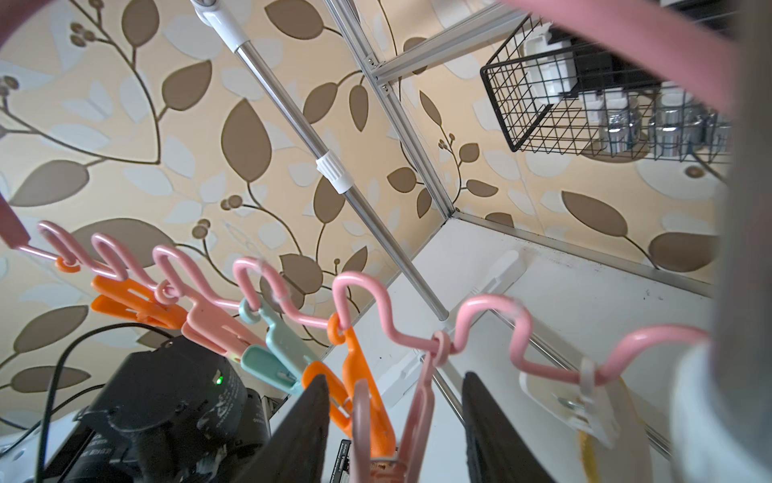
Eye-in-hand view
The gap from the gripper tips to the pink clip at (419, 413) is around 1.1 cm.
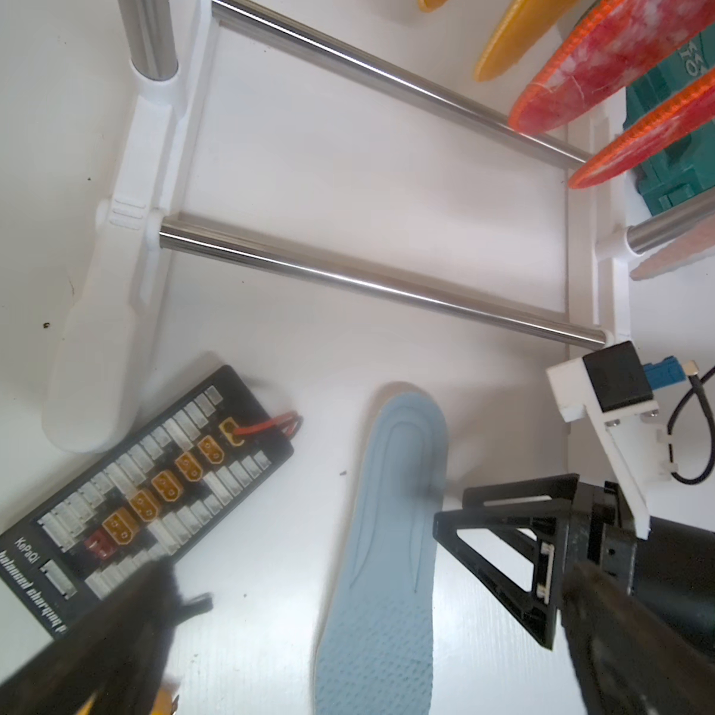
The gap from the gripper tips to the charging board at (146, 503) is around 17.1 cm.
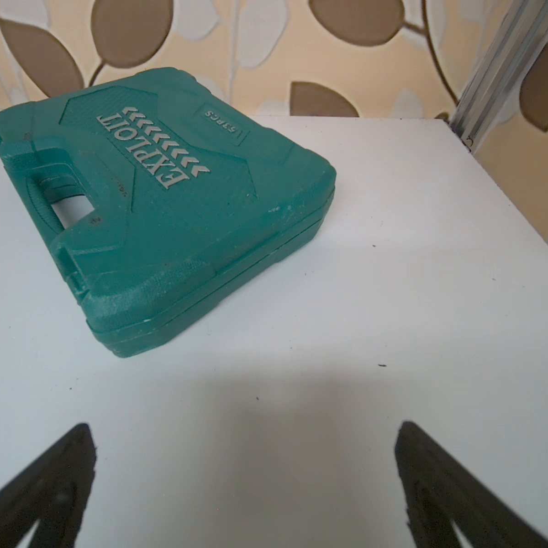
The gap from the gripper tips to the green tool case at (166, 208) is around 13.9 cm.
